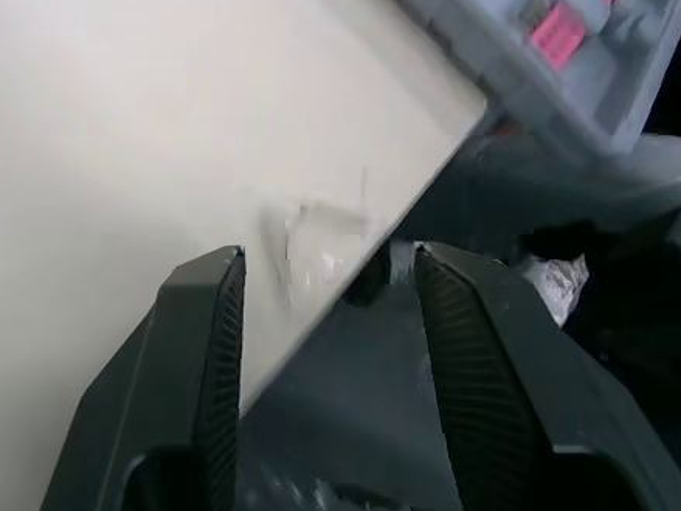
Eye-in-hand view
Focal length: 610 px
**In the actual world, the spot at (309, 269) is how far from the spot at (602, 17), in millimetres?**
Around 184 mm.

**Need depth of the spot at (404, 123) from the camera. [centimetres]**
It's 19.8 cm away.

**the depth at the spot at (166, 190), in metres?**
That's 0.143 m.

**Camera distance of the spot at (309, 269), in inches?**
I'd say 6.2 in.

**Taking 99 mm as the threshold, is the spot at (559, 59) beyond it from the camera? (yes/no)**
Yes

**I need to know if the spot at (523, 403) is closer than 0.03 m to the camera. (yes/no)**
No

